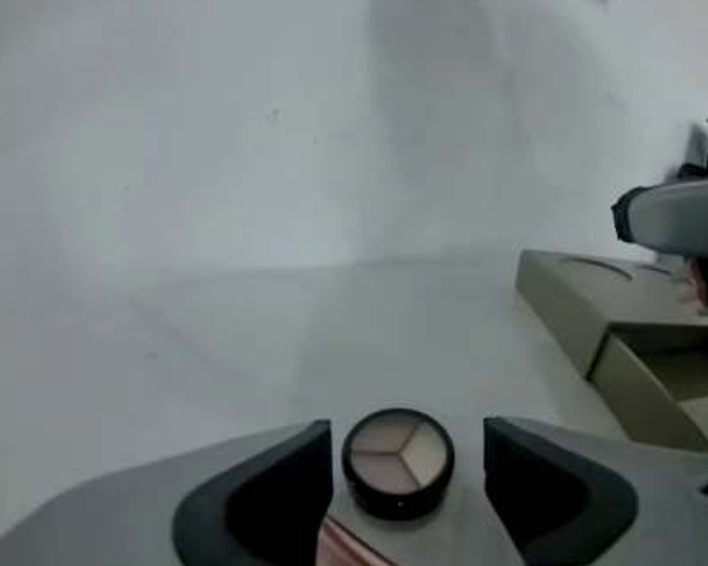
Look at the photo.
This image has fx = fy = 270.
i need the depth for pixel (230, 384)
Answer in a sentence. It's about 18.0cm away.
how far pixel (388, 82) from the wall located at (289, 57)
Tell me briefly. Around 13.6cm, point to point.
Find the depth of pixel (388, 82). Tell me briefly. About 30.9cm from the camera.
